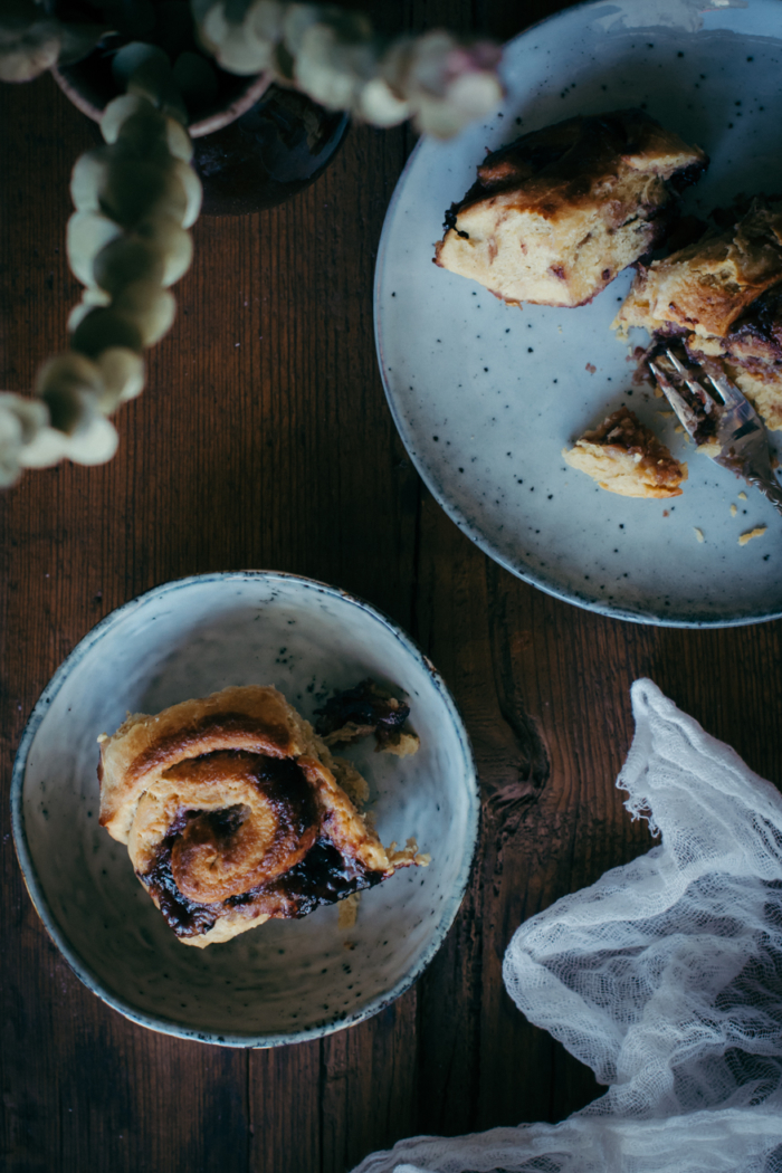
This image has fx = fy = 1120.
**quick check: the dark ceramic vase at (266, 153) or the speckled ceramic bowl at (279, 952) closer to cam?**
The dark ceramic vase.

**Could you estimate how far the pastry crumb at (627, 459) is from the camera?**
361 millimeters.

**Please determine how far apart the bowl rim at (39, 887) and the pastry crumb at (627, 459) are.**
232 millimeters.

